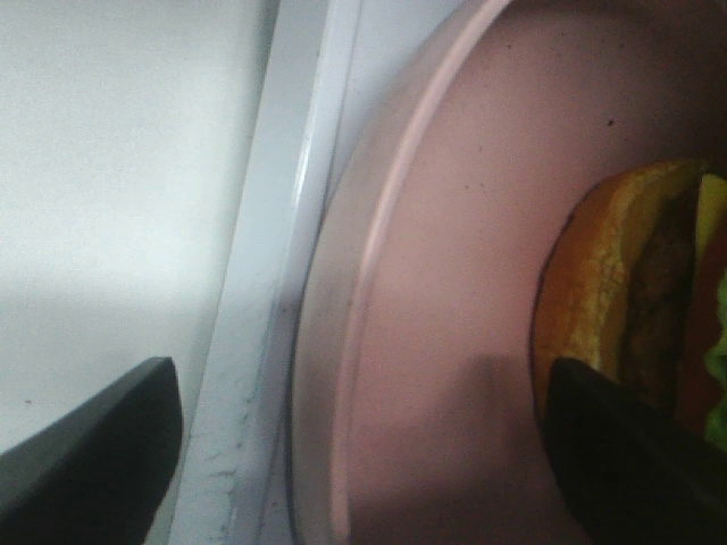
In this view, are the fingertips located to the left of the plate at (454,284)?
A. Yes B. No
A
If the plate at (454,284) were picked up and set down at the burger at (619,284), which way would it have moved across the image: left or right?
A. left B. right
B
